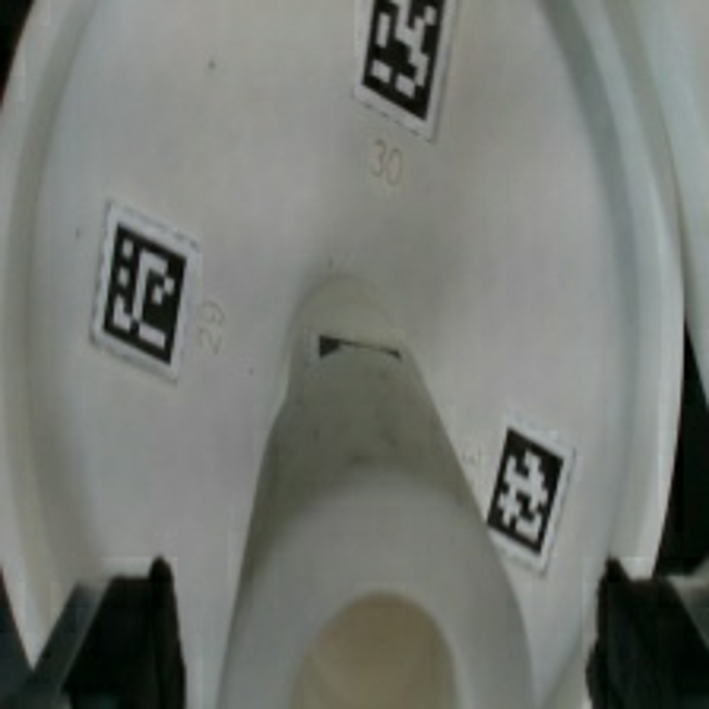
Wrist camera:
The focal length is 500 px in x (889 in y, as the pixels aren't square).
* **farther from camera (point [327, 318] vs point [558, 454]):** point [558, 454]
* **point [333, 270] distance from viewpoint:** 0.15 m
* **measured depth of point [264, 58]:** 0.14 m
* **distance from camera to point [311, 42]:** 0.14 m
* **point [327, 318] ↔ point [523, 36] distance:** 0.07 m
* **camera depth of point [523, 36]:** 0.15 m
